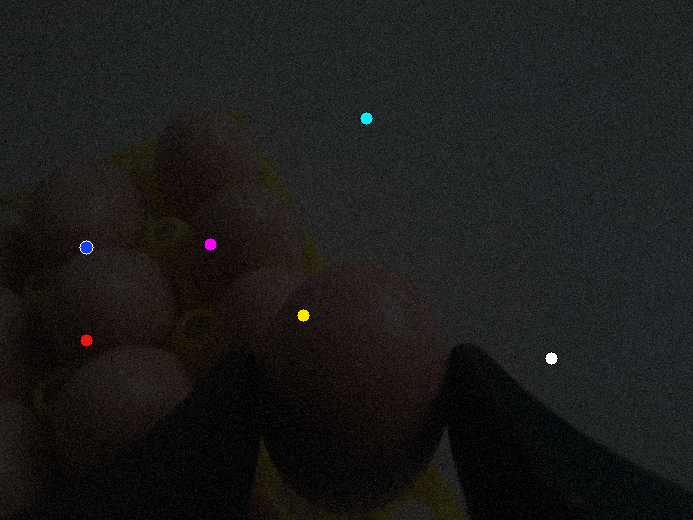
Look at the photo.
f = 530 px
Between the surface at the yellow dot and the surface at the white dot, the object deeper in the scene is the surface at the white dot.
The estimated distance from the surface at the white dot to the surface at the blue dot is 7.1 inches.
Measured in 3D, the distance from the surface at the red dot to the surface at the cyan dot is 7.7 inches.
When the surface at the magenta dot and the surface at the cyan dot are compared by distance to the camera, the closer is the surface at the magenta dot.
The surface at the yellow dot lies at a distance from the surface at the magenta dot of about 3.1 inches.
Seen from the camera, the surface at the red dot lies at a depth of 6.5 inches.
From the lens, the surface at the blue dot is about 7.4 inches away.
